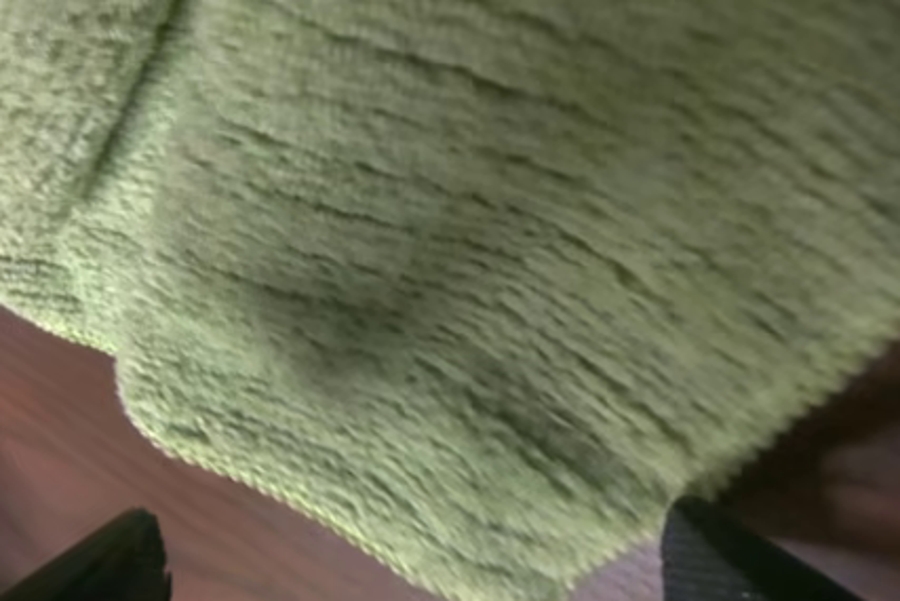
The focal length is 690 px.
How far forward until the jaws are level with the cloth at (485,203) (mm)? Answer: 14 mm
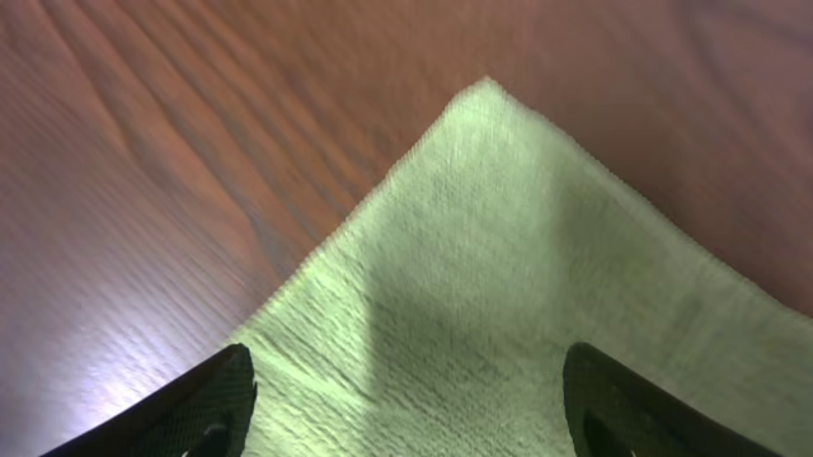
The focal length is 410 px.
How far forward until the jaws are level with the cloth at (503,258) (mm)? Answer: 83 mm
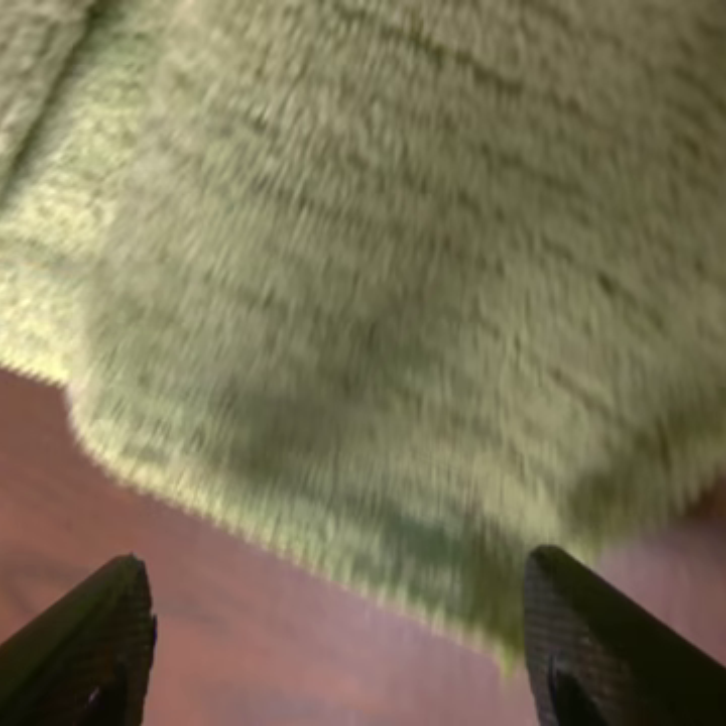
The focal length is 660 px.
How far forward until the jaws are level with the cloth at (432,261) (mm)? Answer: 17 mm
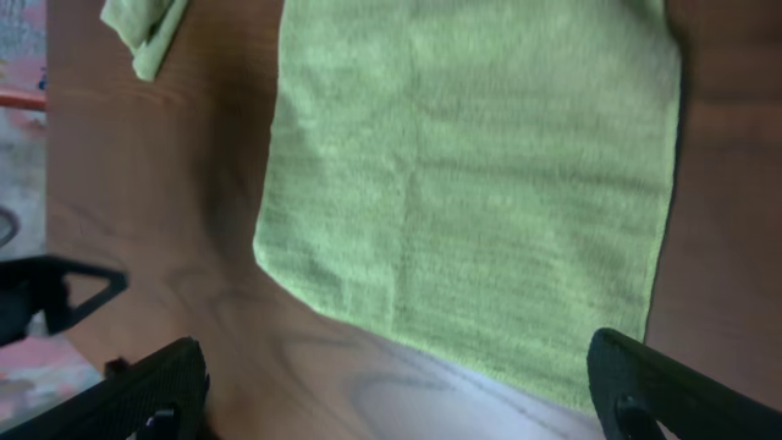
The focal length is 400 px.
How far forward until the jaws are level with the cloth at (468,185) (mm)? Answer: 173 mm
